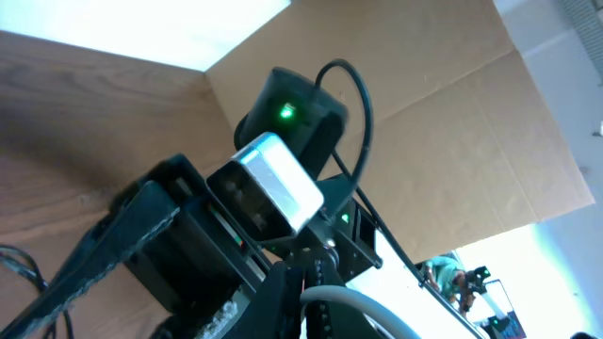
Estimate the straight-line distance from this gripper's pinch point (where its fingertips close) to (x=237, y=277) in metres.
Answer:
0.082

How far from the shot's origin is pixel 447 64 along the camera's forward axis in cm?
75.1

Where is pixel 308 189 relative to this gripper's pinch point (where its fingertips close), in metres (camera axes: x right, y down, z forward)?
(0.003, -0.025, 0.045)

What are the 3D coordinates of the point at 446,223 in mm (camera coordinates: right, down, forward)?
(385, 146, 824)

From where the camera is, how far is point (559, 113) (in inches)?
114.02

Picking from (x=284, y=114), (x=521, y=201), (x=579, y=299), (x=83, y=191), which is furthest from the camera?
(x=579, y=299)

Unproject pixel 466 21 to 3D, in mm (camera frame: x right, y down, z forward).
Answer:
(386, -352, 718)

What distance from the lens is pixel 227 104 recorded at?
0.985 meters

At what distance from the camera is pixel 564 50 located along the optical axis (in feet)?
9.229

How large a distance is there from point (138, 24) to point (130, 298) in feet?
1.789

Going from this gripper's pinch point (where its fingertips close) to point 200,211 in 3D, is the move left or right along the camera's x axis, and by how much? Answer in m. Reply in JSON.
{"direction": "left", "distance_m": 0.055}

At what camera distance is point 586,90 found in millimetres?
2804

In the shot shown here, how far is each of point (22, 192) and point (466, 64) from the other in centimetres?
89.7

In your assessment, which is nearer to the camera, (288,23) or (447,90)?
(447,90)

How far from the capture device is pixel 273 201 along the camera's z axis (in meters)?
0.131

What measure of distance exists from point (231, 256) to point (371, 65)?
0.754 metres

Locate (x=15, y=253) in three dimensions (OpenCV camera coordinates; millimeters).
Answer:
(-371, 108, 391)

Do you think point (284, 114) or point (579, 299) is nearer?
point (284, 114)

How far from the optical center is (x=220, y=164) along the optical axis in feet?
2.816

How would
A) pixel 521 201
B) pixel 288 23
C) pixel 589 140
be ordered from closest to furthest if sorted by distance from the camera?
pixel 521 201, pixel 288 23, pixel 589 140

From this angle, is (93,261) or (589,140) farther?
(589,140)

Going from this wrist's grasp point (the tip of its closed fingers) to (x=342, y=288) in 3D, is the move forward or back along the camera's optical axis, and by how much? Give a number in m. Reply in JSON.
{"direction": "back", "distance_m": 0.022}

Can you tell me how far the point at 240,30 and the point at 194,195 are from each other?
81.8 centimetres

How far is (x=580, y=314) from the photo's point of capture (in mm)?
3087

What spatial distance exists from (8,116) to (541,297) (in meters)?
4.179

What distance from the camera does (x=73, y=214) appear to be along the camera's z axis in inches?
18.53

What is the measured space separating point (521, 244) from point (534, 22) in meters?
2.176
